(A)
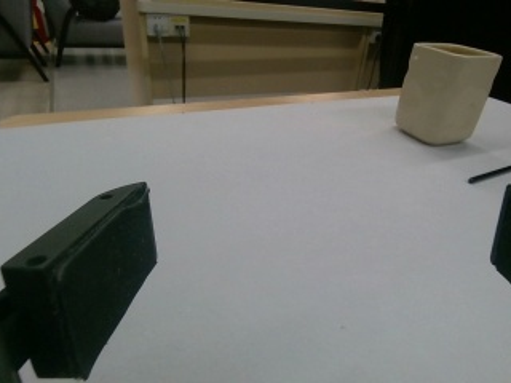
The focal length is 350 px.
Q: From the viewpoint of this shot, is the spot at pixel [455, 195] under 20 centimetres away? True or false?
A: False
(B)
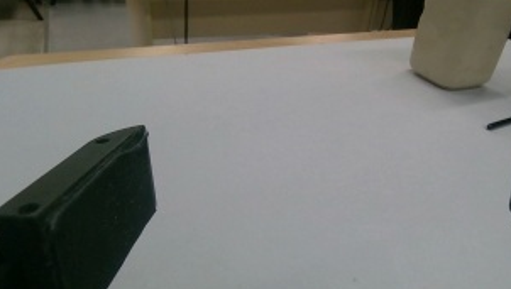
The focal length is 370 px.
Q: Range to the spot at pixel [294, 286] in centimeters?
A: The spot at pixel [294, 286] sits about 18.7 centimetres away.
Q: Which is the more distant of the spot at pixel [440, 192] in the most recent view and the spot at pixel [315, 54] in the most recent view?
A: The spot at pixel [315, 54] in the most recent view is farther.
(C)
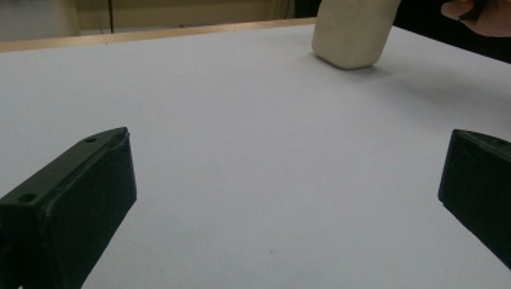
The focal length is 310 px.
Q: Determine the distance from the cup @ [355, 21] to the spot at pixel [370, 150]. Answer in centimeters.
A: Approximately 19.0 centimetres.
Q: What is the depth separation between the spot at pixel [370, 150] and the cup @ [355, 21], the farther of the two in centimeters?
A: My estimate is 10.5 centimetres.
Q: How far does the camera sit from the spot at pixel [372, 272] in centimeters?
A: Looks like 17.6 centimetres.
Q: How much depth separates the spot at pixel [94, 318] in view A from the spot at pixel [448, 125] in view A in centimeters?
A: It's 32.0 centimetres deeper.
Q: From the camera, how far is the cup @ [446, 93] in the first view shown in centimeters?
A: The depth is 37.3 centimetres.
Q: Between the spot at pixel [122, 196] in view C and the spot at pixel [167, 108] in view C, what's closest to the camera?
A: It's the spot at pixel [122, 196] in view C.
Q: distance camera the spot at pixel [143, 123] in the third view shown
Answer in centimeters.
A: That's 26.1 centimetres.
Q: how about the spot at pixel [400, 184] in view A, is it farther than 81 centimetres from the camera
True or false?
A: False
